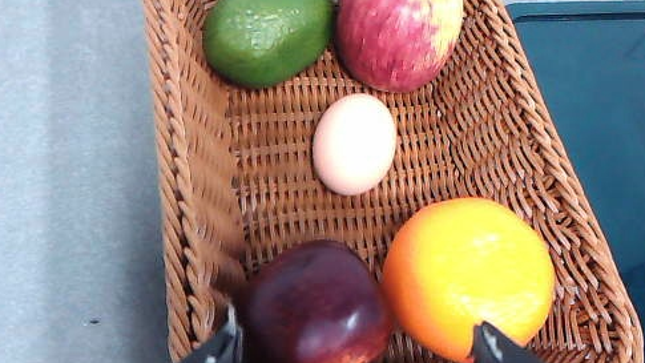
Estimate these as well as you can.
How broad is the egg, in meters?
0.043 m
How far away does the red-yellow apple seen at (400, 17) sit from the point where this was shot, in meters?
0.315 m
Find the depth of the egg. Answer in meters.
0.308 m
